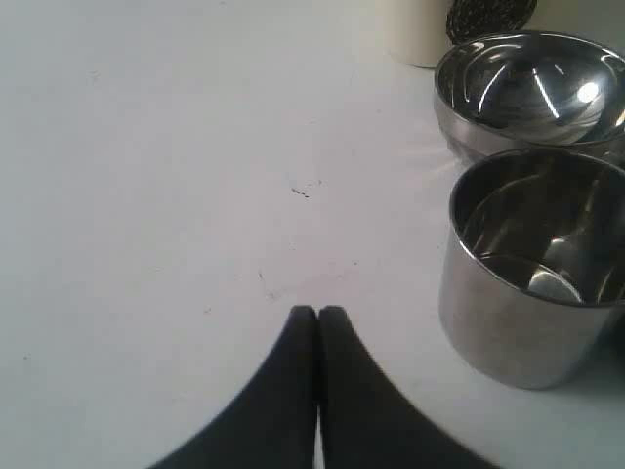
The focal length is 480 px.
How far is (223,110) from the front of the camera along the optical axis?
38.8 cm

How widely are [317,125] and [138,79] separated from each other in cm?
17.4

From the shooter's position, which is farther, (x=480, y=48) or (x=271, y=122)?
(x=271, y=122)

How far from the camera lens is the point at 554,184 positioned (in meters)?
0.220

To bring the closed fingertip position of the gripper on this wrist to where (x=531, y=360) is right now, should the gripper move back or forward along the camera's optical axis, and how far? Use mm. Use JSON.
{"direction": "forward", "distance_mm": 76}

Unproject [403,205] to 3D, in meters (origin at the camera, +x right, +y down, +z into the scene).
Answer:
(0.059, -0.005, 0.304)

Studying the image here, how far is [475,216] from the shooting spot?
0.230 metres

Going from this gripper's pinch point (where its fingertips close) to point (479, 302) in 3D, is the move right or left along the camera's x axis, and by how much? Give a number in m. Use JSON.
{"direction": "right", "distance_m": 0.064}

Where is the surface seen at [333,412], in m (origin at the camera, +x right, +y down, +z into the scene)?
(0.004, 0.031, 0.075)

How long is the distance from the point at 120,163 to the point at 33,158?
0.066m

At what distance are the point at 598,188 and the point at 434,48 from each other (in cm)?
22.2

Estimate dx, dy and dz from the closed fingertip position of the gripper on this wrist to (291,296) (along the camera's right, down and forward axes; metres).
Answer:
(-0.012, 0.013, 0.138)

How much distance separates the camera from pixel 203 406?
0.218 meters

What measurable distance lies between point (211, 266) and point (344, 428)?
216mm

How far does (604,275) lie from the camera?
22.2 cm

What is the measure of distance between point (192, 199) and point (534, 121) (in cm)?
22.3

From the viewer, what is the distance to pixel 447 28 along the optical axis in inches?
14.73

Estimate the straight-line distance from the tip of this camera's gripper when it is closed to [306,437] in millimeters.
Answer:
52

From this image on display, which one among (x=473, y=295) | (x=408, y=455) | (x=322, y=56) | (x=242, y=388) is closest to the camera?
(x=408, y=455)

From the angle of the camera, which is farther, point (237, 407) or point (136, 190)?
point (136, 190)

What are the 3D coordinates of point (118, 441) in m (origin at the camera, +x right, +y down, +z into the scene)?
(-0.083, 0.098, 0.209)

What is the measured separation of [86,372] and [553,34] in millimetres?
327

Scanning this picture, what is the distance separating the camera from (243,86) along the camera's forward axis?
41.4 cm

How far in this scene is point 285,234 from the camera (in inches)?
11.44

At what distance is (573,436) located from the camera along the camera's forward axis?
0.200 m

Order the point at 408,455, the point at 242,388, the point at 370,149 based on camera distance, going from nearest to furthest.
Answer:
the point at 408,455, the point at 242,388, the point at 370,149

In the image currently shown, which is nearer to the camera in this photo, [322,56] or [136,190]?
[136,190]
